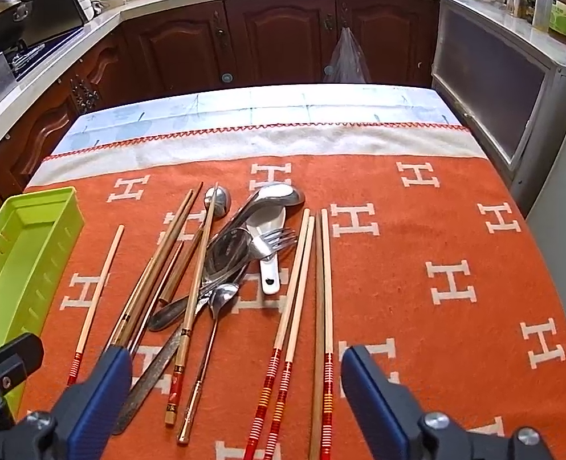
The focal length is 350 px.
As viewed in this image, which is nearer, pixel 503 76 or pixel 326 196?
pixel 326 196

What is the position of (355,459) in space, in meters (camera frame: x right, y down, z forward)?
(0.055, 0.153, 0.196)

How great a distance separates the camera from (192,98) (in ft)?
1.81

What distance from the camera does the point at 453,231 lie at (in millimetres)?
327

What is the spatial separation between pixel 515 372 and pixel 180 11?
1212mm

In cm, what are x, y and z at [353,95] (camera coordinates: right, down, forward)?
(11.8, -21.6, 52.7)

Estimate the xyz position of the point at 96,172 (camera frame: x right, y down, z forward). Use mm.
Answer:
(-252, -83, 425)

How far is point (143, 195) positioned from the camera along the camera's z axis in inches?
15.08

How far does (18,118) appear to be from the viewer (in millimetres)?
479

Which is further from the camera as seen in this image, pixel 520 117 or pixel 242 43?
pixel 242 43

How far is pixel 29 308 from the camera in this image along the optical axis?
25.1 centimetres

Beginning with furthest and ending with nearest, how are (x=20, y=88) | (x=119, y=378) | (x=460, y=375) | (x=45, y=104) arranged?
(x=45, y=104)
(x=20, y=88)
(x=460, y=375)
(x=119, y=378)

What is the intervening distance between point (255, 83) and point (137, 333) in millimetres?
1095

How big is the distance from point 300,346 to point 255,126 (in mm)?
311

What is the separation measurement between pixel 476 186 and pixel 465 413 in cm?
26.3

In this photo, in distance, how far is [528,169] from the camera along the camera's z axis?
0.69 m

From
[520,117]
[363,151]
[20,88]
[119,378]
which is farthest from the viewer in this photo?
[520,117]

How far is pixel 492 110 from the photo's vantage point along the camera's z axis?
791mm

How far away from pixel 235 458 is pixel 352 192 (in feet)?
0.91

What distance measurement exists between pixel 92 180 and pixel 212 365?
309 mm

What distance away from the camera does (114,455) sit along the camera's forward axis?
0.639 feet

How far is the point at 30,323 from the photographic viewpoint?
25.1 centimetres

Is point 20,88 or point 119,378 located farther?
point 20,88
